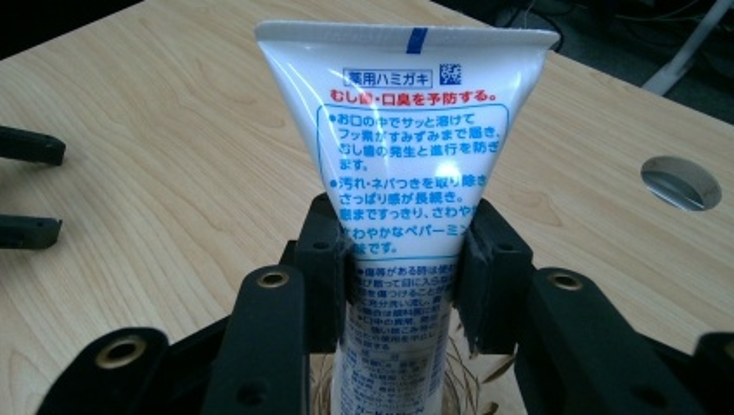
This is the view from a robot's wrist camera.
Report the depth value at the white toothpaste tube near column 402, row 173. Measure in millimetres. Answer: 83 mm.
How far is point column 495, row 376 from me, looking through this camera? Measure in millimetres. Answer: 195 mm.
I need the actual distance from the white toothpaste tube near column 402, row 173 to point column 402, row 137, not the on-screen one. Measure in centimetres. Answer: 0.8 cm.
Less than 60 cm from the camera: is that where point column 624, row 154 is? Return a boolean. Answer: True
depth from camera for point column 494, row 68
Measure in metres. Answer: 0.081 m.
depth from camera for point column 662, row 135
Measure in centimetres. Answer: 28.9 cm.
